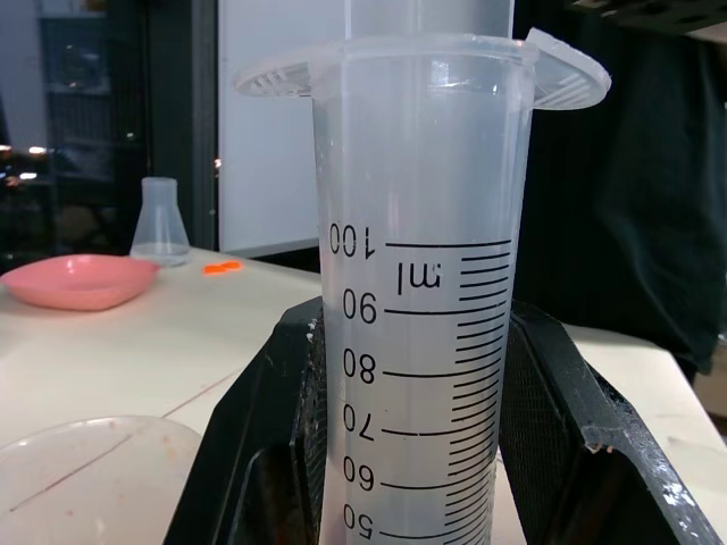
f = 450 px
**Question:** What distance separates pixel 501,168 from the camera?
**Answer:** 69 mm

**Question:** The small flask at 160,223 is less than 400 mm from camera, true? Write 1 for yes and 0 for no.
**Answer:** 0

**Question:** Pixel 425,287 vs pixel 626,21, which is nearer the lens?
**Answer:** Pixel 425,287

**Question:** What depth does the camera see pixel 475,262 at?
**Answer:** 69 mm

**Question:** Farther one, pixel 340,45 or pixel 211,31?
**Answer:** Pixel 211,31

